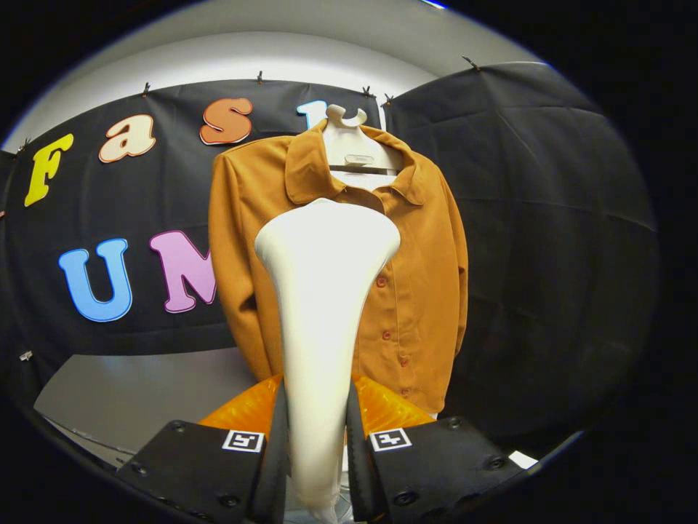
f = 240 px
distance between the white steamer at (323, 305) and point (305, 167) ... 25.1 centimetres
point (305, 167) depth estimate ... 29.4 centimetres
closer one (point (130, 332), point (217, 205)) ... point (217, 205)
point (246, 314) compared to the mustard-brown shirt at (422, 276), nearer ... point (246, 314)
